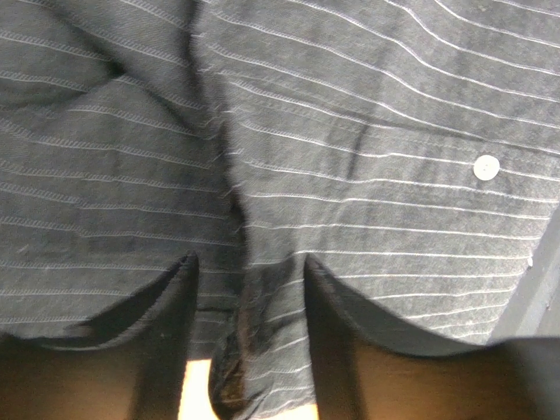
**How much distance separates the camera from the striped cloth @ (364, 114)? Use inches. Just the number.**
6.2

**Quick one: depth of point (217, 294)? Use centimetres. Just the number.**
17.3

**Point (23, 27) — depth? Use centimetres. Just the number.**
12.1

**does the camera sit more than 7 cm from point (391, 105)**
yes

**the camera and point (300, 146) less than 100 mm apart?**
no

